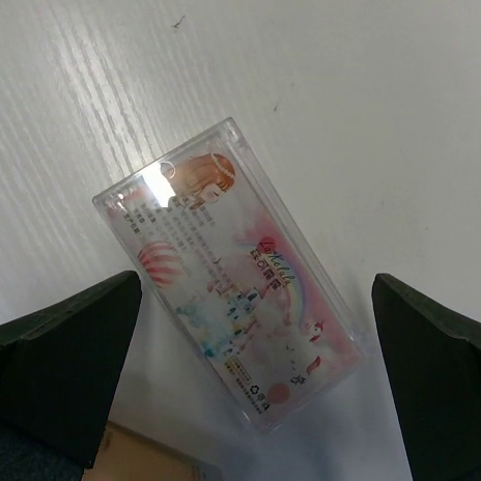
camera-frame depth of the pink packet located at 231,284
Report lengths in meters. ~0.162 meters.
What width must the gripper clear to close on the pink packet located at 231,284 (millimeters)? ~63 millimeters.
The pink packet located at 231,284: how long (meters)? ~0.115 meters.
